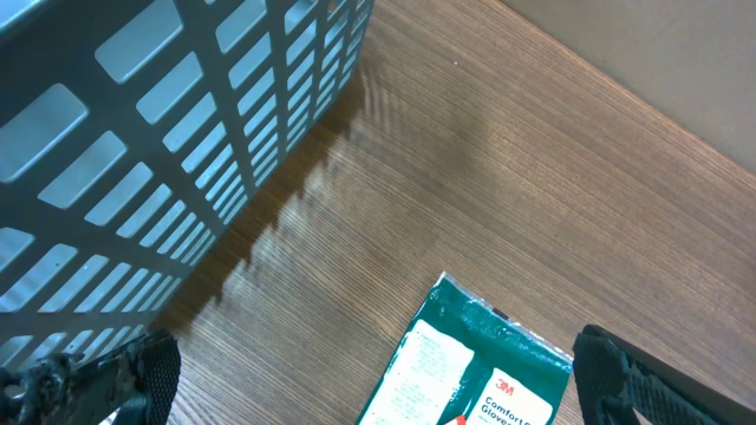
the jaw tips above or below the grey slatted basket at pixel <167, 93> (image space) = below
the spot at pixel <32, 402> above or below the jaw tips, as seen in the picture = below
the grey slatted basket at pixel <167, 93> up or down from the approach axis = up
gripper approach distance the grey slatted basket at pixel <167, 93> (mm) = 61
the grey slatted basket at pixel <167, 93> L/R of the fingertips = left
